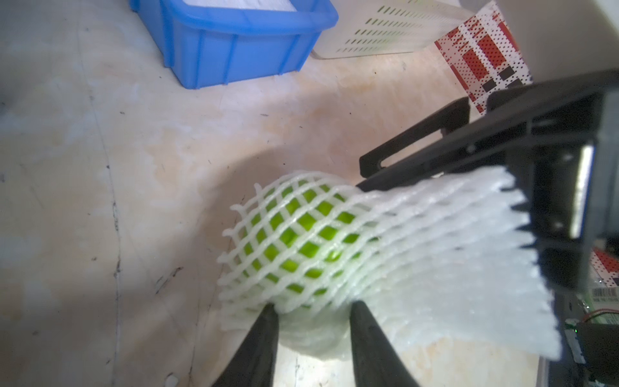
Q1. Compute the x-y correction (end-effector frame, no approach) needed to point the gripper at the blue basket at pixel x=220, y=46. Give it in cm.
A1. left: 5.8; up: 10.2

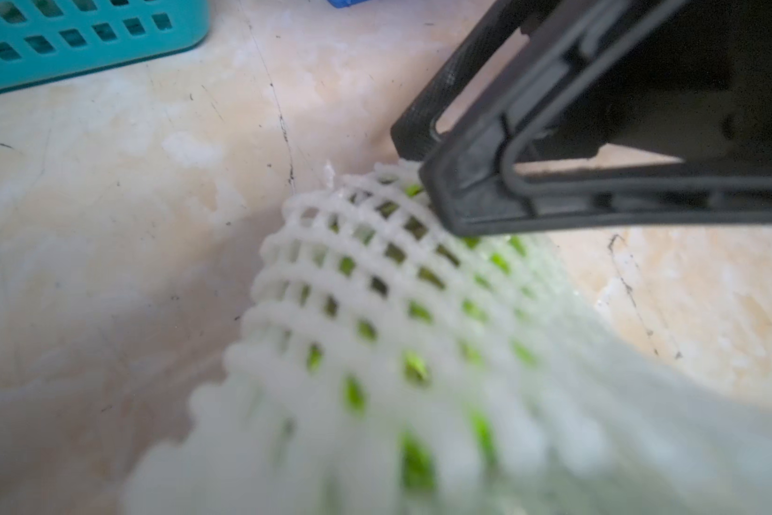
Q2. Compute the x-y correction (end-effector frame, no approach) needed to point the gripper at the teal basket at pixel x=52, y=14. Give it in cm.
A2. left: 12.9; up: 10.1

